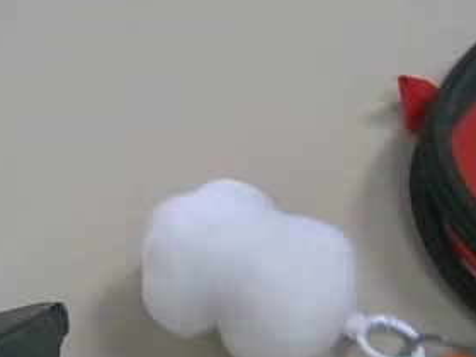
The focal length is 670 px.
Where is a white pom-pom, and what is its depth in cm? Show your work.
Position in the image: (237, 266)
Opposite edges: (146, 232), (347, 317)
Apparent span = sqrt((347 - 146)^2 + (317 - 232)^2) = 218 px
True span ≈ 6.5 cm
Depth = focal length * true span / apparent span = 670 * 6.5 / 218 = 20.0 cm
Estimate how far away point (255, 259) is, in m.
0.191
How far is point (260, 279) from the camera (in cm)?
19.0
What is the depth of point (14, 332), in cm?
8.2
